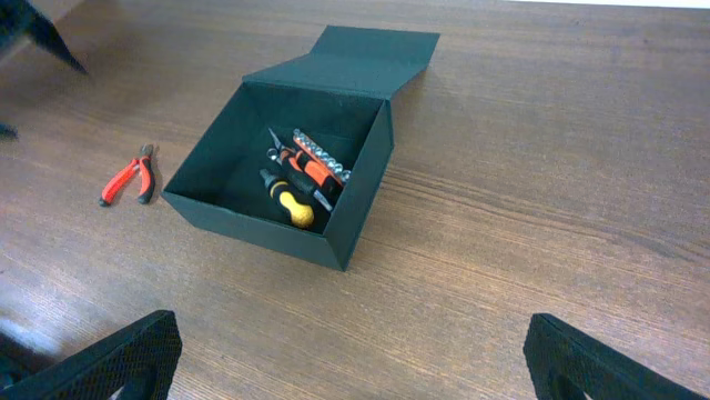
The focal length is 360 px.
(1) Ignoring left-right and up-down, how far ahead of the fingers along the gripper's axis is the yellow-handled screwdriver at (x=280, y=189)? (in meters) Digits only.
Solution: 0.319
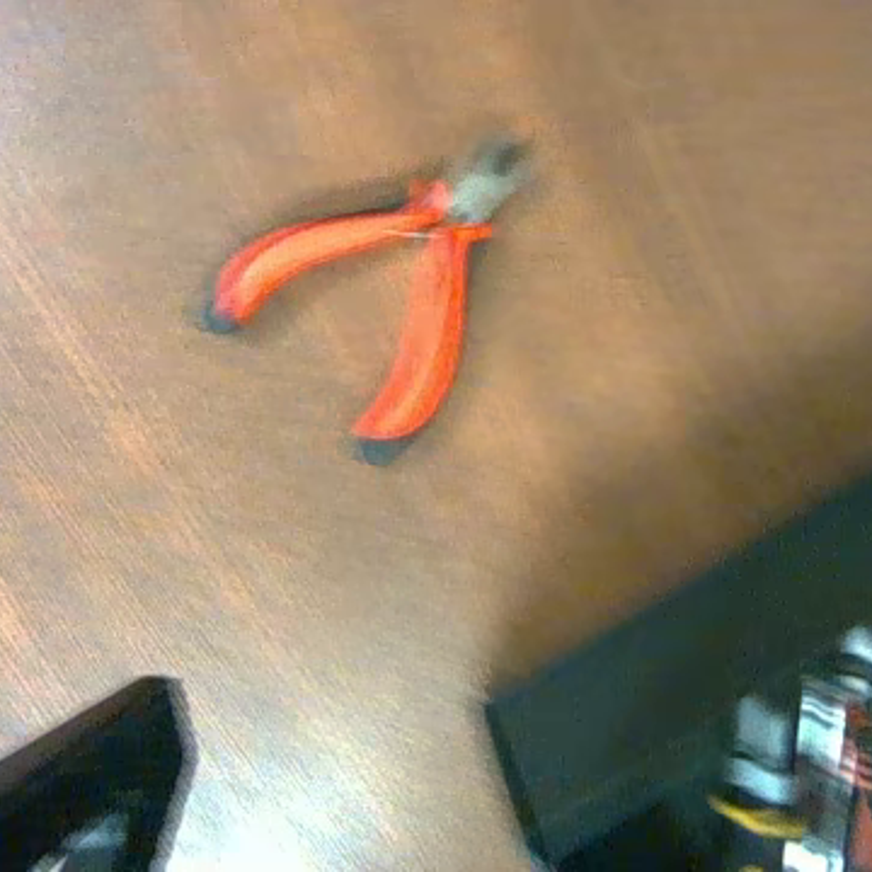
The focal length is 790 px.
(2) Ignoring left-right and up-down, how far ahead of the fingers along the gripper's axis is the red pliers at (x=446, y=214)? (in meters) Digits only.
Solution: 0.180
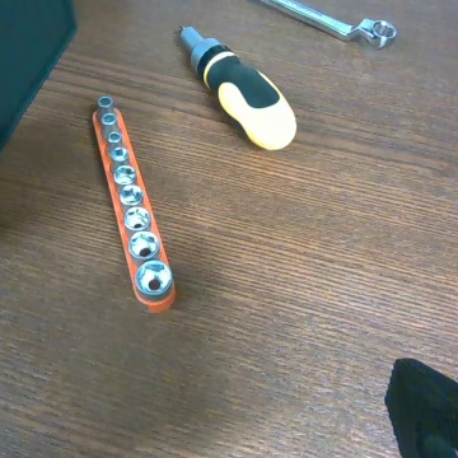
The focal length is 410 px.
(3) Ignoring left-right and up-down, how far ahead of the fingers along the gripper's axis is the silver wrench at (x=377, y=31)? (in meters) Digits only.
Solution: 0.246
